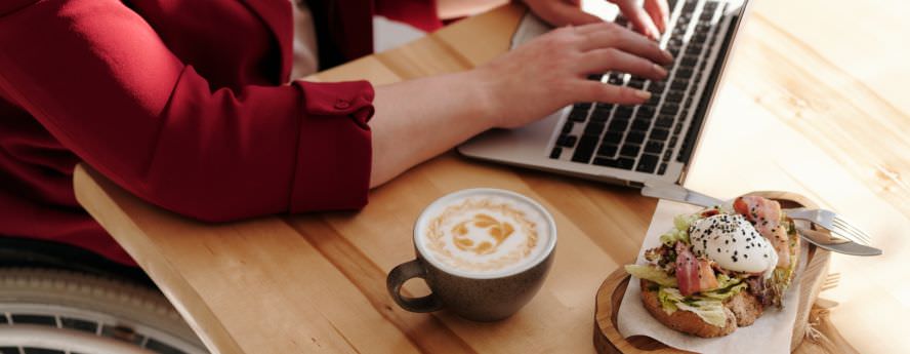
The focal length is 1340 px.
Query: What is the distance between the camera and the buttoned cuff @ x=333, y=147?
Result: 1.041 meters.
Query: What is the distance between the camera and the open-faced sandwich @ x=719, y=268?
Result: 0.935 meters.
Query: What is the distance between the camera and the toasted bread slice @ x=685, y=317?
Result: 0.909 meters.
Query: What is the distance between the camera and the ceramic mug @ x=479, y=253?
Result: 0.936 meters.
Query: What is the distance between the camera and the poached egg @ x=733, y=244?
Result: 0.930 meters.
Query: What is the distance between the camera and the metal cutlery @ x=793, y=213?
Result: 0.999 meters.
